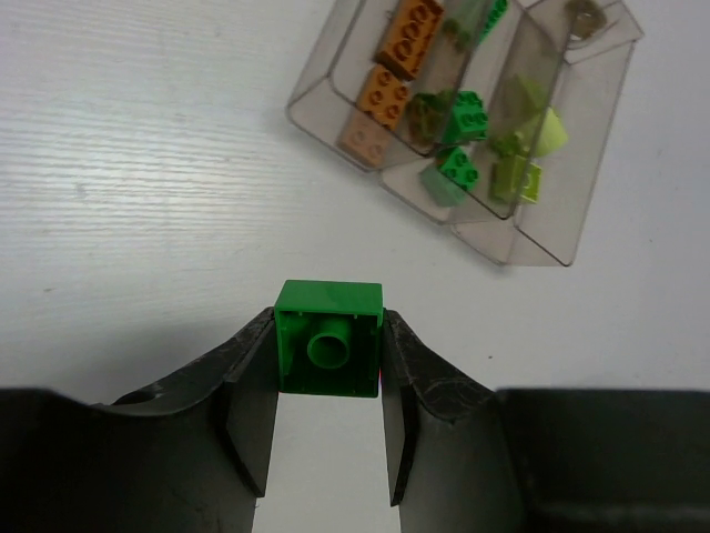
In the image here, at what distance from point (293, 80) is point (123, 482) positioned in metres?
0.27

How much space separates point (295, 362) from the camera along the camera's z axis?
0.14 meters

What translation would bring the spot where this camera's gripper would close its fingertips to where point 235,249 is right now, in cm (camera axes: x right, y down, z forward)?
(-6.1, -3.0, 11.2)

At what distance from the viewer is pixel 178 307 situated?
0.24 m

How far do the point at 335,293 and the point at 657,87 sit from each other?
0.59 metres

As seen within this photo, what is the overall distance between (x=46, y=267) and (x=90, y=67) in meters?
0.10

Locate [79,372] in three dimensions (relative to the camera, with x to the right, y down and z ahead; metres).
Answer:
(-0.137, 0.052, 0.221)

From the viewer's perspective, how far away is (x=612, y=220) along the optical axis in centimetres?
47.6

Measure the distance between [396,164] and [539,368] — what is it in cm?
25.7

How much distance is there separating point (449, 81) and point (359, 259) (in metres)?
0.13

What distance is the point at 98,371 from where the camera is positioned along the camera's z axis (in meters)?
0.23

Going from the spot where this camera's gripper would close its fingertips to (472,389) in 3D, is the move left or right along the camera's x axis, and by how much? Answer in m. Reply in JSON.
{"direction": "right", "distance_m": 0.028}

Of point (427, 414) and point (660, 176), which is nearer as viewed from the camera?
point (427, 414)

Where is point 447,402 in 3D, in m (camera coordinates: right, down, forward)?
(0.017, 0.022, 0.072)

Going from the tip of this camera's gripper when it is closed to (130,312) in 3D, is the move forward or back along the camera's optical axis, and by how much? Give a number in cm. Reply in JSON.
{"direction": "forward", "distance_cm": 8.3}

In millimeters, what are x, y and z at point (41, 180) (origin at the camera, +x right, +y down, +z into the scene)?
(-150, -44, 212)

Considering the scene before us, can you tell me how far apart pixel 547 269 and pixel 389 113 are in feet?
0.74

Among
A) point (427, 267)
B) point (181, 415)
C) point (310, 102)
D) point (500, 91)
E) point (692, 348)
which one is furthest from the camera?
point (692, 348)

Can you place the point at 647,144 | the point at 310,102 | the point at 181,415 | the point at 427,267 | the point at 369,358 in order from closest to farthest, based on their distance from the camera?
the point at 181,415 → the point at 369,358 → the point at 310,102 → the point at 427,267 → the point at 647,144

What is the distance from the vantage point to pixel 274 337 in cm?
12.8

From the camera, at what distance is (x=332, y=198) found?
0.29 m

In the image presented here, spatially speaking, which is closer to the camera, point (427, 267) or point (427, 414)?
point (427, 414)

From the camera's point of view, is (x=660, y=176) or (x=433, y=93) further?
(x=660, y=176)

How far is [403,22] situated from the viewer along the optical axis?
1.023ft

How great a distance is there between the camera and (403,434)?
0.266ft

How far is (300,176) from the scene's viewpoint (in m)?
0.28

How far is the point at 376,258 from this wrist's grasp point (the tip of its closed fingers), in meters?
0.17
